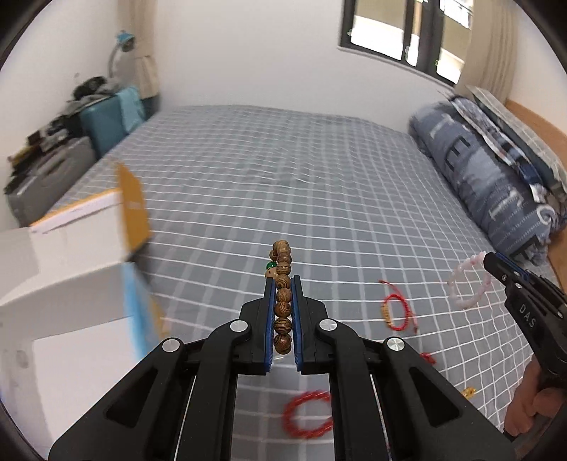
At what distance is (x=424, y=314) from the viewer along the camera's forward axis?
31.0 centimetres

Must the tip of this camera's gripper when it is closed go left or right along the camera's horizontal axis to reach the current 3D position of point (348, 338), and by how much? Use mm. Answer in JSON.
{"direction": "right", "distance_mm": 23}

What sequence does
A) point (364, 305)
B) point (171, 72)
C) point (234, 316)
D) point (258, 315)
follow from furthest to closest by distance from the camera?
point (171, 72)
point (364, 305)
point (234, 316)
point (258, 315)

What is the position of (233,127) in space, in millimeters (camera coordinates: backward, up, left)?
(-829, 446, 207)

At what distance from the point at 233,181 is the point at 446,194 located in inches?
31.26

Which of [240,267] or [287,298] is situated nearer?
[287,298]

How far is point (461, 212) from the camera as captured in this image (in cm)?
59.5

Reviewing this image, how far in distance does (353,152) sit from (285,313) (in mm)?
814

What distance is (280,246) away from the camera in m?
0.132

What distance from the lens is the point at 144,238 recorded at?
0.314 m

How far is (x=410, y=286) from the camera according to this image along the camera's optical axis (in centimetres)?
35.6

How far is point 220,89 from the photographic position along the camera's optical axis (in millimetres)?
919

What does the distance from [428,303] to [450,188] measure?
0.660 m

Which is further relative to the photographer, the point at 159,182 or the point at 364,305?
the point at 159,182

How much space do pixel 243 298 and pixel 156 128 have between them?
3.054 feet

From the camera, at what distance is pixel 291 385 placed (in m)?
0.230

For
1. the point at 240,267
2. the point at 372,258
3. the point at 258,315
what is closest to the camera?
the point at 258,315

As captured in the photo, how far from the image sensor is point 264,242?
41.5 cm

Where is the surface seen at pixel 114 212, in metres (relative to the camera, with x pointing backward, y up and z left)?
(-0.356, 0.044, 0.352)

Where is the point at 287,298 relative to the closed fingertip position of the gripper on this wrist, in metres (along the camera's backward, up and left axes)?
(0.026, 0.003, -0.003)

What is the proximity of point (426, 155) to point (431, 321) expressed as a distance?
88.6 centimetres

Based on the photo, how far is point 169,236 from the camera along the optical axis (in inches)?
15.66

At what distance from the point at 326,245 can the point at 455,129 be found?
81.3cm

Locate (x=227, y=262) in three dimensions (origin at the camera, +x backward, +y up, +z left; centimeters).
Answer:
(-36.9, -5.1, 9.6)

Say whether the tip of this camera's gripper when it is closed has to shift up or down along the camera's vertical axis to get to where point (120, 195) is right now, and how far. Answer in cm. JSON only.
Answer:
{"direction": "up", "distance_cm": 8.1}

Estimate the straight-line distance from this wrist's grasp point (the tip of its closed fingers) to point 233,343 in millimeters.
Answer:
65
